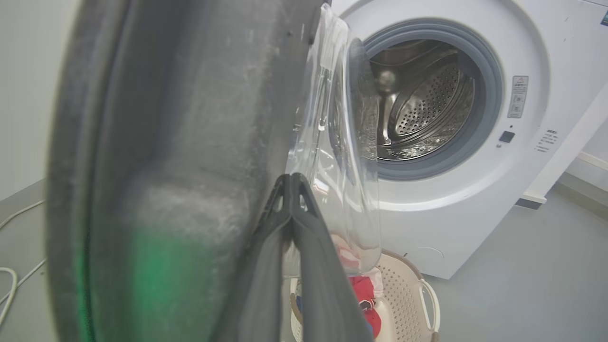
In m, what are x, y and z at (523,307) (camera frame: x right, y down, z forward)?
(0.683, 0.436, 0.672)

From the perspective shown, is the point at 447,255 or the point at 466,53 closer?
the point at 466,53

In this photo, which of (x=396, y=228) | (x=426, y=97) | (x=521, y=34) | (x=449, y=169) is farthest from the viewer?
(x=426, y=97)

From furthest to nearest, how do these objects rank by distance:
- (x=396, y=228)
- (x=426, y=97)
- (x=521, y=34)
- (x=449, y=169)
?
(x=426, y=97)
(x=396, y=228)
(x=449, y=169)
(x=521, y=34)

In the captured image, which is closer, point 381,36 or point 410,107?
point 381,36

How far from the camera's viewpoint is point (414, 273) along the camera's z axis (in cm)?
54.9

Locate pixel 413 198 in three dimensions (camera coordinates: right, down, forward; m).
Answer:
(0.281, 0.083, 0.582)

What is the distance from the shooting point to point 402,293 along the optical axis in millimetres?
572

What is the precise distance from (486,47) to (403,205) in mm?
376

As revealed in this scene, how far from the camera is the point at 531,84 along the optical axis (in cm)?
40.8

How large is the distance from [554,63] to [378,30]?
0.306m

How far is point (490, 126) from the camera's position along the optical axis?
1.521ft

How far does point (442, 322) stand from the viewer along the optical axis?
0.609 metres

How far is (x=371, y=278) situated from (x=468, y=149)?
383mm

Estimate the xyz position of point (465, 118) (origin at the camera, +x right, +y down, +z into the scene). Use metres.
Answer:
(0.355, -0.104, 0.495)

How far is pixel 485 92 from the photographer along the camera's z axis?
0.437m

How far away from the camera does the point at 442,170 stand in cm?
53.4

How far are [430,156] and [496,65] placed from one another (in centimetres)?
22.3

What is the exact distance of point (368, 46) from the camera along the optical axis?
1.455 ft

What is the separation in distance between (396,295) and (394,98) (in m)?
0.633

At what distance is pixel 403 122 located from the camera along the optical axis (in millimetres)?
875

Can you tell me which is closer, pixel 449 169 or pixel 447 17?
pixel 447 17

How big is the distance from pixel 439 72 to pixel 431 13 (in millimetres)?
447
